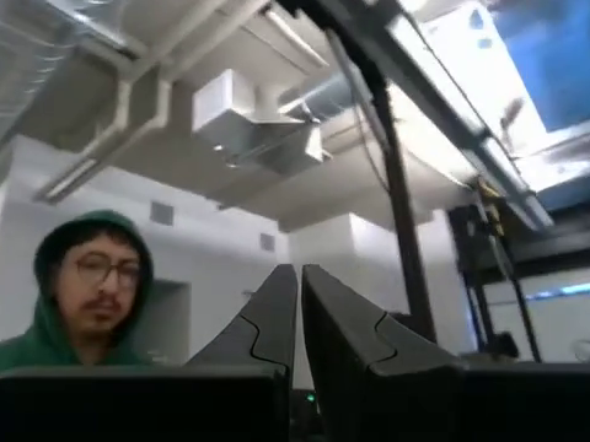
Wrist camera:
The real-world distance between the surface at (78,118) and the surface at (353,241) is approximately 2.729 m.
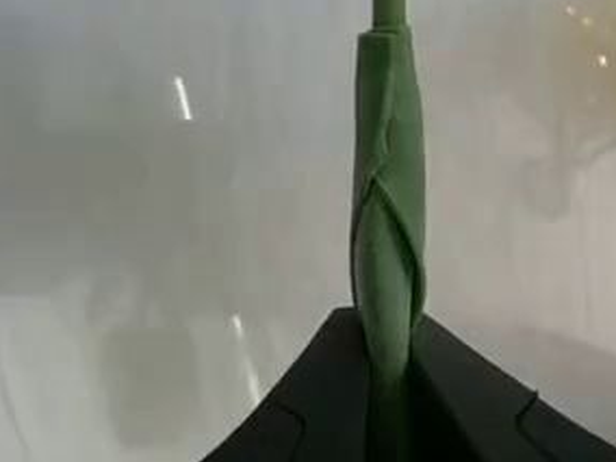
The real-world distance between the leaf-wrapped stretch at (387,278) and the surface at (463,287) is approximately 0.136 m.
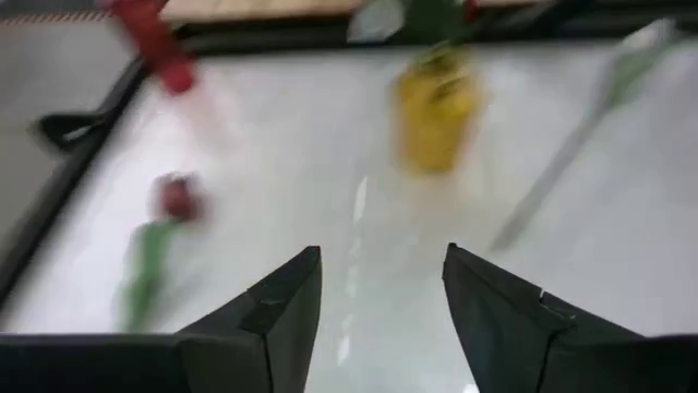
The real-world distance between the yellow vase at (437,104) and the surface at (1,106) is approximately 2.569 m.
